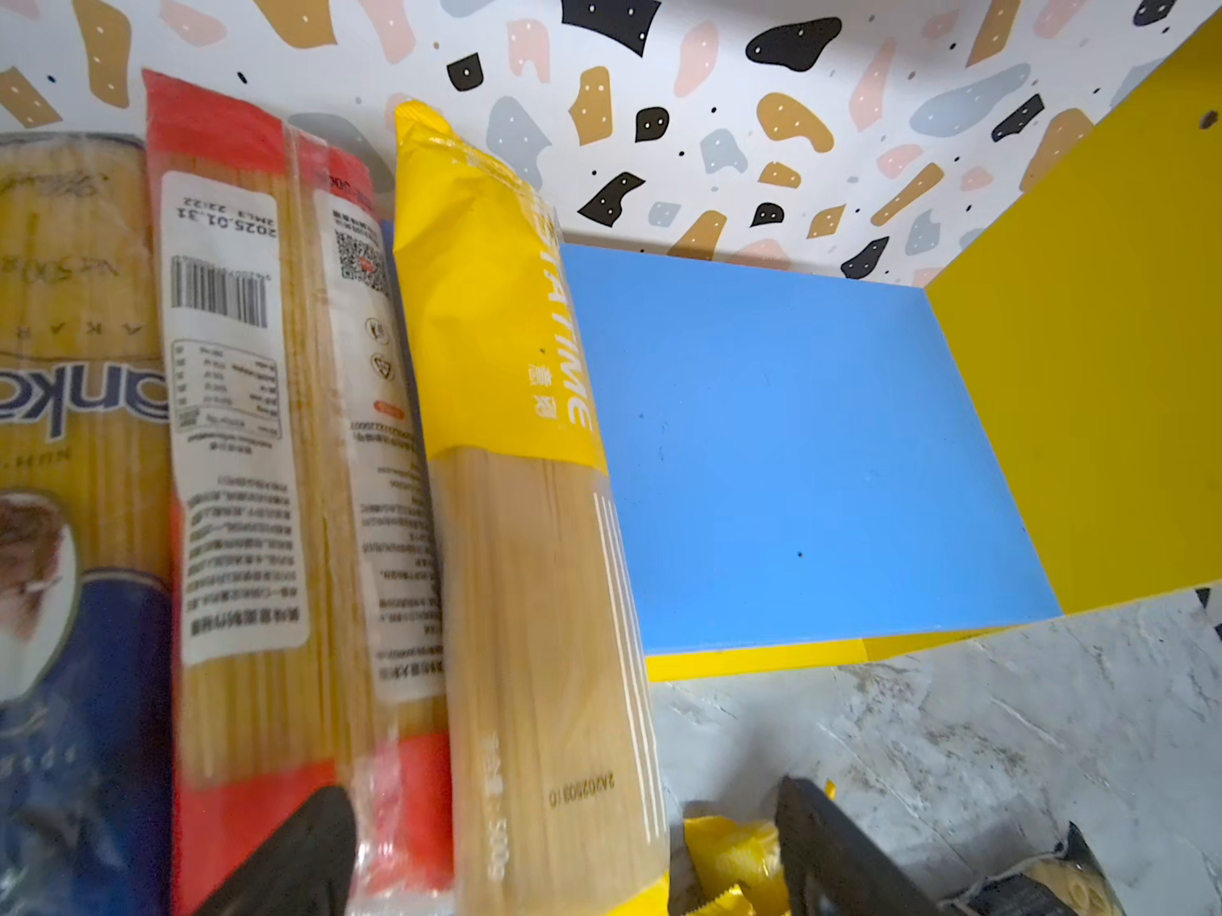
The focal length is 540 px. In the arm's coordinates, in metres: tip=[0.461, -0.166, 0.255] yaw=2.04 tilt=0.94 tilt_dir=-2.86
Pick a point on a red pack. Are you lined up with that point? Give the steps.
Red pack: pixel (241, 419)
Spot straight below the gripper: (510, 815)
Gap right in the picture ≈ -0.088 m
Gap up in the picture ≈ 0.102 m
Picture right, in the arm's axes = (cos(yaw), sin(yaw)) = (cos(2.04), sin(2.04)) = (-0.452, 0.892)
Picture up, in the arm's axes = (-sin(yaw), cos(yaw)) = (-0.892, -0.452)
Move = gap right × picture right + gap up × picture up = -0.088 × (-0.452, 0.892) + 0.102 × (-0.892, -0.452) = (-0.051, -0.125) m
Goal = tip + move = (0.461, -0.166) + (-0.051, -0.125) = (0.410, -0.291) m
Distance to move = √((-0.051)² + (-0.125)²) = 0.135 m
Lined up (within 0.02 m)? 0.135 ≥ 0.02, so no
